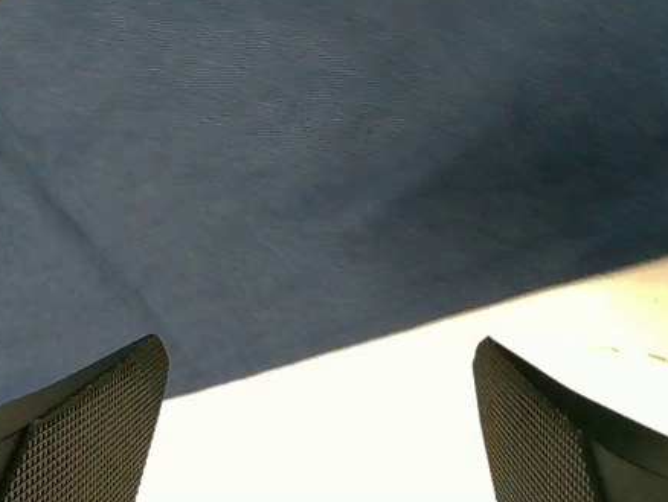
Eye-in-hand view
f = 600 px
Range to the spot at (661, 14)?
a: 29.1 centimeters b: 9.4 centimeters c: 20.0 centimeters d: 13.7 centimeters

d

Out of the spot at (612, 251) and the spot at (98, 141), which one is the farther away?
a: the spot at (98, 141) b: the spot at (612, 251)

a

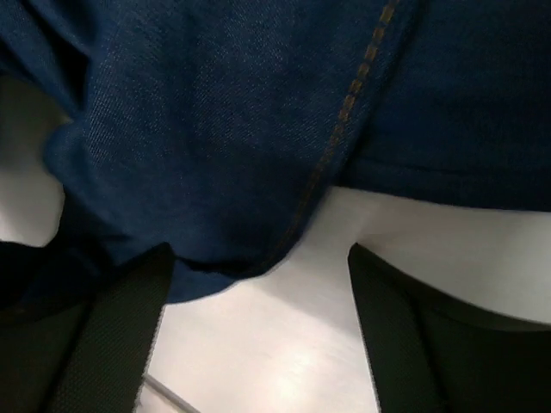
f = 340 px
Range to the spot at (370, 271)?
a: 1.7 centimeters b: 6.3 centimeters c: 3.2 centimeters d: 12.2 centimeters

d

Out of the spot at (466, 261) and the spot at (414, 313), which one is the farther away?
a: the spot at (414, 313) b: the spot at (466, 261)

b

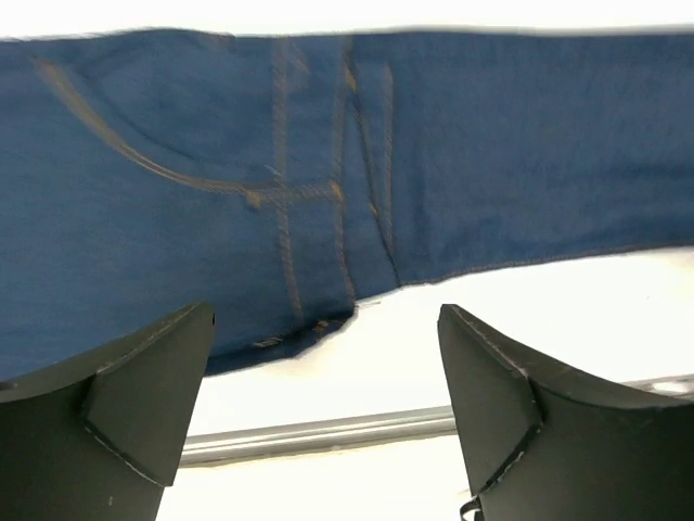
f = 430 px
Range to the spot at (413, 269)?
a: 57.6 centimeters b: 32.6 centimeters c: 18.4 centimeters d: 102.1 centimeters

b

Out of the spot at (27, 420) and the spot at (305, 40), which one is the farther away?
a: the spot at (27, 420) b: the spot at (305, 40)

b

